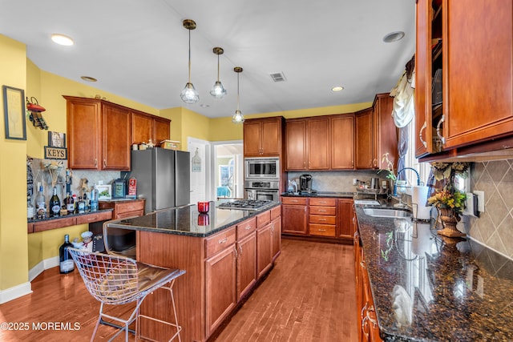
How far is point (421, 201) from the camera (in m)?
1.948
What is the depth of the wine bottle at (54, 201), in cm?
302.1
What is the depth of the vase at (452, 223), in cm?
142.6
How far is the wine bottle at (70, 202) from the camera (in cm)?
313.8
